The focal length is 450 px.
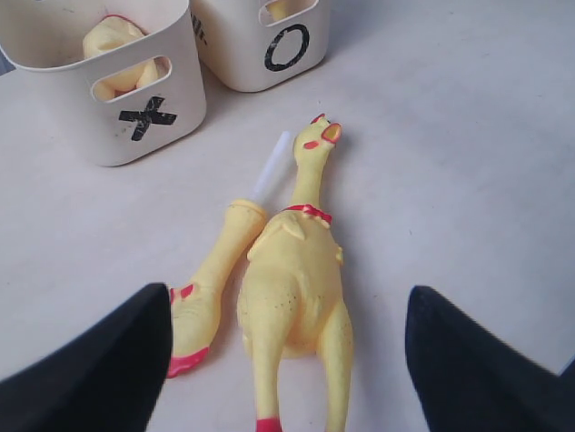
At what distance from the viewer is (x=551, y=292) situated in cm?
39.9

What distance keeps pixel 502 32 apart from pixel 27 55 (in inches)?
24.44

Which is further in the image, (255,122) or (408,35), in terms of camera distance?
(408,35)

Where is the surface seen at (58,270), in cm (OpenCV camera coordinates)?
(-22.1, 5.2, 43.7)

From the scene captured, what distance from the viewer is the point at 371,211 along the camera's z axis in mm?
458

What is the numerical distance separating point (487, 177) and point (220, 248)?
289 mm

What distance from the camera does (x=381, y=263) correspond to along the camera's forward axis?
0.42 meters

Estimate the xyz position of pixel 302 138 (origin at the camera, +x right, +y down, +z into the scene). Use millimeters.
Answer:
(15, -82, 473)

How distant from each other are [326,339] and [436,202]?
21.0cm

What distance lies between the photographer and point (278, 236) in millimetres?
368

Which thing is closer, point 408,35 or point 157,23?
point 157,23

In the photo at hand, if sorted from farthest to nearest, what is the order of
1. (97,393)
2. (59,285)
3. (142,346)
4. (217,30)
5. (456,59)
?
(456,59) → (217,30) → (59,285) → (142,346) → (97,393)

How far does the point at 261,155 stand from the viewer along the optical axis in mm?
510

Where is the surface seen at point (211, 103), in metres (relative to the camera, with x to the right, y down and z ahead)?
(-0.097, -0.144, 0.565)

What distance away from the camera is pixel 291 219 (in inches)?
15.09

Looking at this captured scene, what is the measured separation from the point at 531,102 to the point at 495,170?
125 mm

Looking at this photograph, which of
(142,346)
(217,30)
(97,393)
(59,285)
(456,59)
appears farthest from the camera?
(456,59)

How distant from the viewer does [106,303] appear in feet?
1.36

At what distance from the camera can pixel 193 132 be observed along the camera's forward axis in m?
0.54

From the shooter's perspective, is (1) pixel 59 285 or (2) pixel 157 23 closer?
(1) pixel 59 285

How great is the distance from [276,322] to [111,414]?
0.24m

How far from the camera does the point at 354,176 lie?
485 mm

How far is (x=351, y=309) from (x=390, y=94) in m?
0.29
